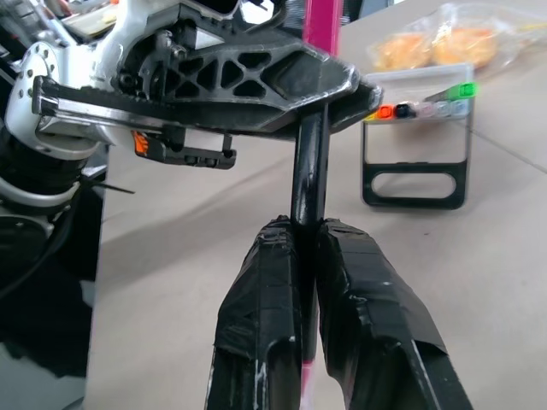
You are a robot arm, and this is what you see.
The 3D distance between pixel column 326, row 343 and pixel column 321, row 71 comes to 67 mm.
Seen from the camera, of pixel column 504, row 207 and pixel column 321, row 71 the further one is pixel column 504, row 207.
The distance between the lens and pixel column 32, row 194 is 237 mm.
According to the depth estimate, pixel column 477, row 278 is 214 mm from the camera.
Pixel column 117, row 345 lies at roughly 258 mm from the camera.
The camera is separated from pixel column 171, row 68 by 125 mm.
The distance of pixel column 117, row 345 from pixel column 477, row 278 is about 263 mm.
